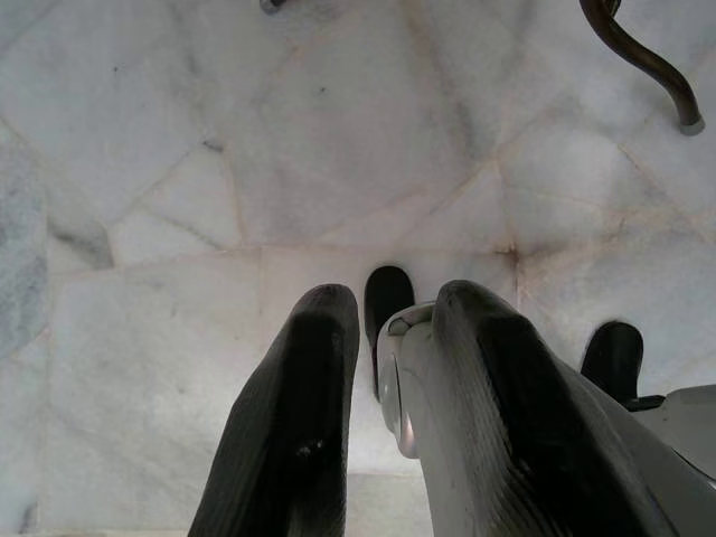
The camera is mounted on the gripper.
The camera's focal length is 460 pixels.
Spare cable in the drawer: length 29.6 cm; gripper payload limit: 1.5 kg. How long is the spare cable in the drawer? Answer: 29.6 cm
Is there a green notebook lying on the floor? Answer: No, there's no green notebook in view.
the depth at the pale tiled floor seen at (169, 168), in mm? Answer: Roughly 658 millimeters
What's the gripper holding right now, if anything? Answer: nothing, it looks empty
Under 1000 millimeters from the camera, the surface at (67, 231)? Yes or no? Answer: Yes
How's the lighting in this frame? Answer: It's fairly dim and soft, with a brighter patch on the floor toward the lower left.
